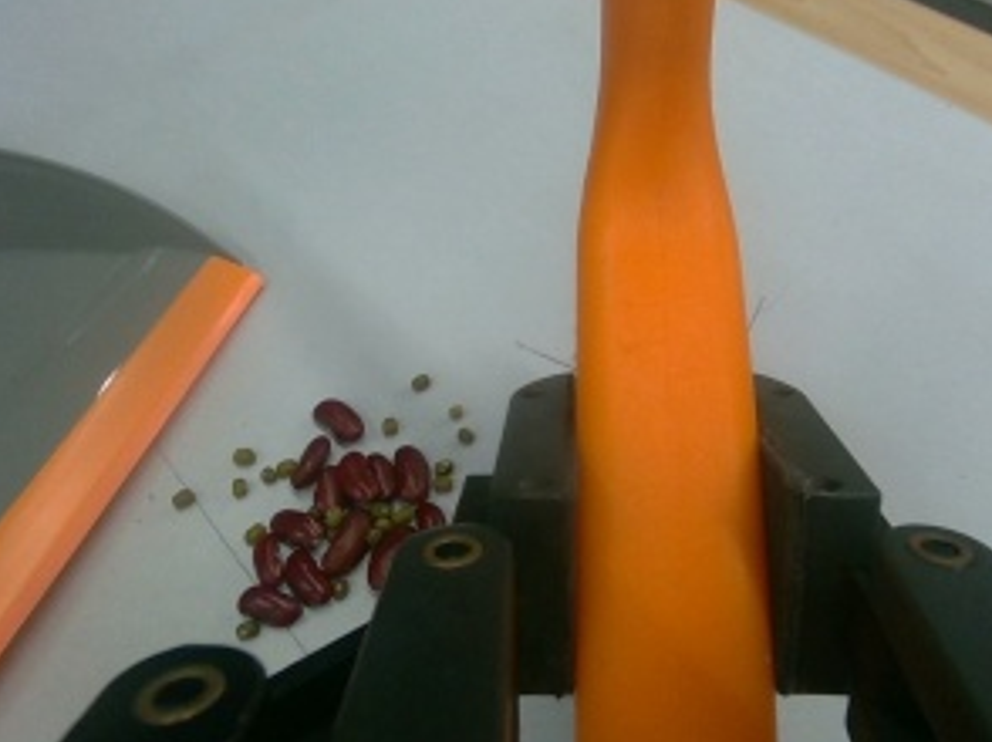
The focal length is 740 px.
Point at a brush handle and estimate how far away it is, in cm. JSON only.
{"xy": [666, 413], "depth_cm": 9.0}
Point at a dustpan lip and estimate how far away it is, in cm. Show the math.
Location: (59, 497)
Edge pixels: (15, 499), (80, 547)
Apparent size = √((80 − 15)² + (547 − 499)²) = 81 px
Actual size ≈ 2.1 cm
Depth = focal length × actual size / apparent size = 740 × 2.1 / 81 = 19.2 cm
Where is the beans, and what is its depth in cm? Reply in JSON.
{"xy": [335, 521], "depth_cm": 18.3}
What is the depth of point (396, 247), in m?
0.24
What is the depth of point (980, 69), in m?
0.34
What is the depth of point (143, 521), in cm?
18.8
